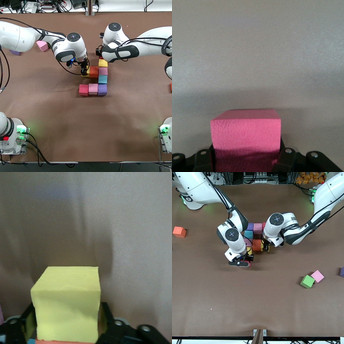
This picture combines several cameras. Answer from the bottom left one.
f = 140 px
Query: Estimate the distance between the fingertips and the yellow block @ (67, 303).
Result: I'd put it at 4.7 cm.
